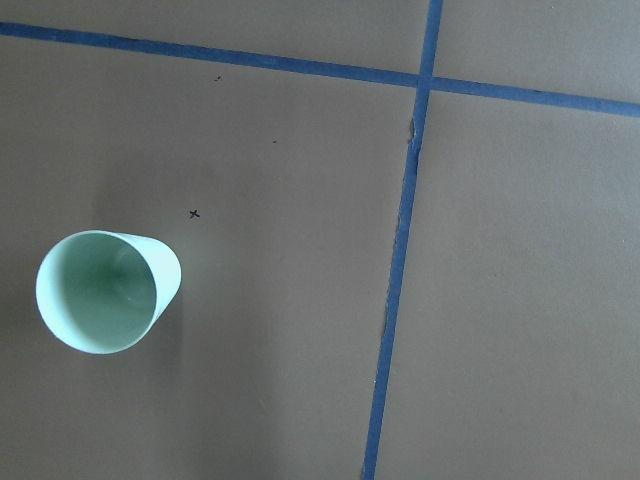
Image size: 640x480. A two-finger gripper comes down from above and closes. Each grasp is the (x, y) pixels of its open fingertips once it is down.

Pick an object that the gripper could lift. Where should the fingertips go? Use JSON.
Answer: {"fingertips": [[88, 223], [141, 347]]}

